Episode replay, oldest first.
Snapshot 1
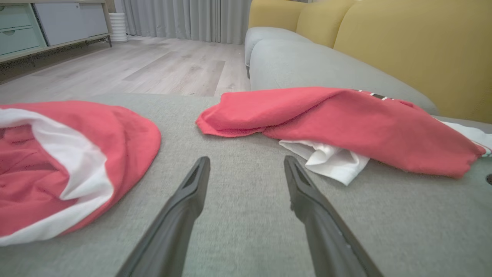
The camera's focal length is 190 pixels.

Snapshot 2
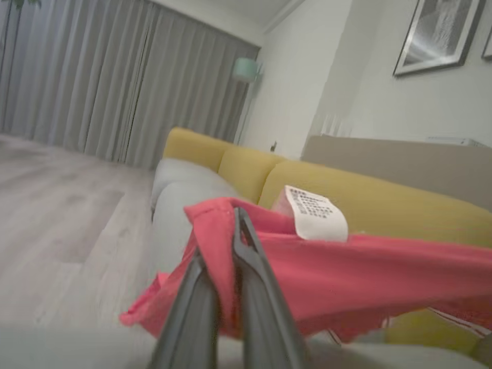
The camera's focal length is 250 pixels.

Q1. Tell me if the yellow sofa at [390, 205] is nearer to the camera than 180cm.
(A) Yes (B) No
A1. A

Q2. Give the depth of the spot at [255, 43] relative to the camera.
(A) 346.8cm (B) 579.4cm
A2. A

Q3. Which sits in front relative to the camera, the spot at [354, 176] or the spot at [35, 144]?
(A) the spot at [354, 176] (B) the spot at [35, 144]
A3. A

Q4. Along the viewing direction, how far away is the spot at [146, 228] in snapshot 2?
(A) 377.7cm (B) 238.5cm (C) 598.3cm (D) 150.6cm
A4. D

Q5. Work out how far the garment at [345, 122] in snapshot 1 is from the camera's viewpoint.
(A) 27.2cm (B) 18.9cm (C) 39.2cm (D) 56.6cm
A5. B

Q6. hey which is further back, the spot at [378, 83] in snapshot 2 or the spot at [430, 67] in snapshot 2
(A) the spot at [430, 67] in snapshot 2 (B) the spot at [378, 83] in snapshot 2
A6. B

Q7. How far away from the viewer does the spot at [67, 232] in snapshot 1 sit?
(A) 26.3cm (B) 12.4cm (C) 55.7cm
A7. B

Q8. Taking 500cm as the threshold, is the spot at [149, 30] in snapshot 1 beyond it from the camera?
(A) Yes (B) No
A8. B

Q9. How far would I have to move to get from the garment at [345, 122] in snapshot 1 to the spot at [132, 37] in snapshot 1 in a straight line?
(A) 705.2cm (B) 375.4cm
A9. B

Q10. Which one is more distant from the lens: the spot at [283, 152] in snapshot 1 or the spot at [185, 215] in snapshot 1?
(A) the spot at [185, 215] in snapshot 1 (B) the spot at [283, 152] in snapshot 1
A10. B

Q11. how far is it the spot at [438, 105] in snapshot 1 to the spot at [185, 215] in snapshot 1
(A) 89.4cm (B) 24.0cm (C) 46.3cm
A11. A

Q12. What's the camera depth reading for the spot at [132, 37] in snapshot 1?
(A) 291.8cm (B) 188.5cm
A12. A

